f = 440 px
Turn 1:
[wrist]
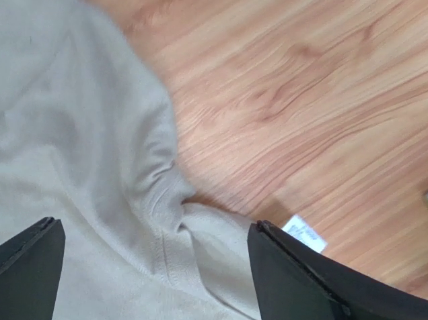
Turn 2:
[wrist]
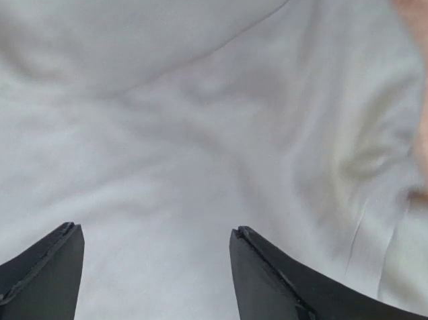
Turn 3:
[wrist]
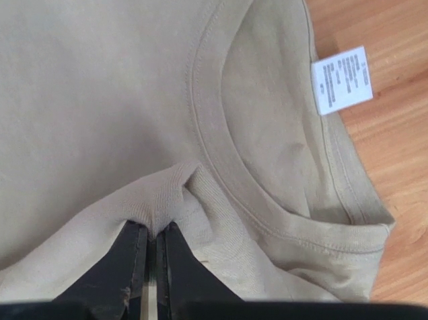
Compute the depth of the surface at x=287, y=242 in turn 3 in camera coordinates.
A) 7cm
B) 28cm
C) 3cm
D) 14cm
B) 28cm
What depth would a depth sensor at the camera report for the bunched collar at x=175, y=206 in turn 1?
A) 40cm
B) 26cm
B) 26cm
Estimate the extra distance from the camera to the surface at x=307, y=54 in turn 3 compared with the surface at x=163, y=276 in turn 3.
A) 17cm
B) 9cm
A) 17cm
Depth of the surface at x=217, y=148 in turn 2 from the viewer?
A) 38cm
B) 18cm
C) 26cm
C) 26cm
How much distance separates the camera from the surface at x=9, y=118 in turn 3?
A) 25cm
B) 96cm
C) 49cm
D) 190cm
A) 25cm
